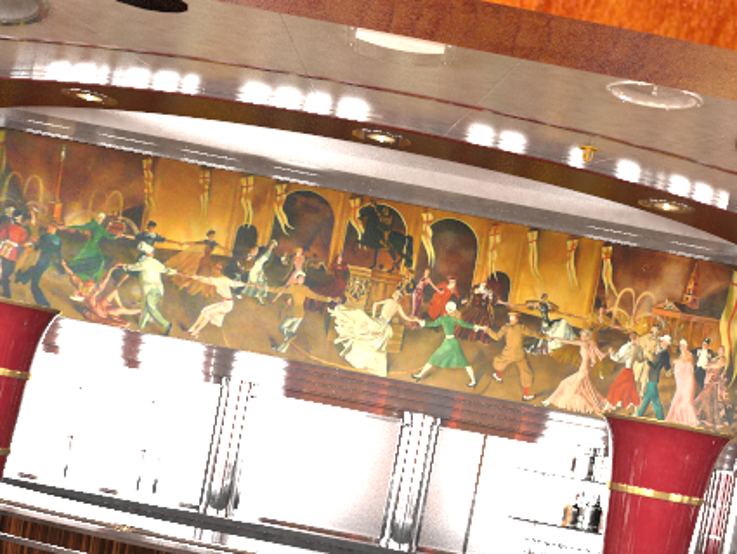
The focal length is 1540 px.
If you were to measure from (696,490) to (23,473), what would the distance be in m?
8.22

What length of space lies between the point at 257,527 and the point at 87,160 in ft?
10.0

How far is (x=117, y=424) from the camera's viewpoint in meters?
11.8

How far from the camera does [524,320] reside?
11709 millimetres

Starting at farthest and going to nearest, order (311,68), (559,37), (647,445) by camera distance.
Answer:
(311,68) > (647,445) > (559,37)

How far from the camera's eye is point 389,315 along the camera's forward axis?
38.4 feet

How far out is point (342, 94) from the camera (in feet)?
28.1

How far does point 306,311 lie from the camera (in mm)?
11675

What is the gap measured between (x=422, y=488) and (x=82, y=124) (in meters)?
3.75

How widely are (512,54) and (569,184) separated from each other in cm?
738

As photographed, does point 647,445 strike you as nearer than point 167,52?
Yes

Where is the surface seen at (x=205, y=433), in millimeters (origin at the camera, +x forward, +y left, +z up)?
(11770, 1256, -1201)

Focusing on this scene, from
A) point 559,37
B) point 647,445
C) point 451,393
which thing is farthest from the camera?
point 451,393

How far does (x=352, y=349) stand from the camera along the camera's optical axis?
1166 cm

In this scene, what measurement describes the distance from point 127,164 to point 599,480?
4.29 m

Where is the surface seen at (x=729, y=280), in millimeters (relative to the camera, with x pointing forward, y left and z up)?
(11780, -2736, -34)

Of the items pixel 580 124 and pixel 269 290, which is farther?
pixel 269 290

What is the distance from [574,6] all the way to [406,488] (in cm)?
966

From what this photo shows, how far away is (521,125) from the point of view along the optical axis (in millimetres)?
8523

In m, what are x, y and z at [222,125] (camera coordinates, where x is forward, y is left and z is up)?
(11.46, 1.07, 1.10)

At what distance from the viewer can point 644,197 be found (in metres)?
9.61

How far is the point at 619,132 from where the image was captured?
27.0ft
